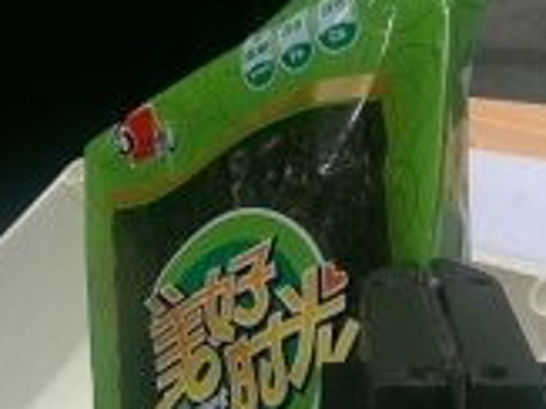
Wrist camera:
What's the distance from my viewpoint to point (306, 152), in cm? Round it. 14 centimetres
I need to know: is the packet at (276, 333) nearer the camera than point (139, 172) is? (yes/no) yes
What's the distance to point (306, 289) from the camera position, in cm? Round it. 14 centimetres
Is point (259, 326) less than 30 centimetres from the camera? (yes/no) yes
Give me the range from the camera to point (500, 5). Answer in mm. 1628 millimetres
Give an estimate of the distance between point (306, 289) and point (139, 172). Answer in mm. 62 millimetres
